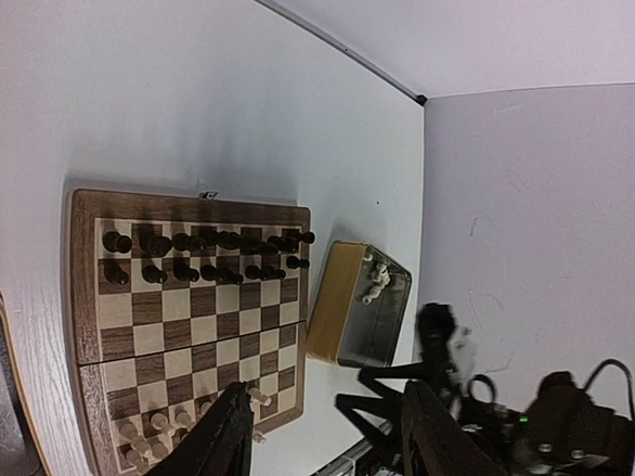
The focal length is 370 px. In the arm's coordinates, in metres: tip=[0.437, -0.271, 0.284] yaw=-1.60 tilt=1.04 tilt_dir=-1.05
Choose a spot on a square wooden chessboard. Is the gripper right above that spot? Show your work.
Square wooden chessboard: at (158, 348)
Where the gripper would land: (63, 280)
Offset right in the image ≈ 0.082 m
Offset up in the image ≈ -0.070 m
Image right, in the arm's axes = (cos(yaw), sin(yaw)) = (cos(-1.60), sin(-1.60)) = (-0.029, -1.000)
Image up, in the arm's axes = (-sin(yaw), cos(yaw)) = (1.000, -0.029)
Move = offset right × image right + offset up × image up = 0.082 × (-0.029, -1.000) + (-0.070) × (1.000, -0.029) = (-0.072, -0.080) m
New position = tip + move = (0.437, -0.271) + (-0.072, -0.080) = (0.365, -0.351) m
Length of the move = √((-0.072)² + (-0.080)²) = 0.108 m
Lined up (within 0.02 m)? 0.108 ≥ 0.02, so no
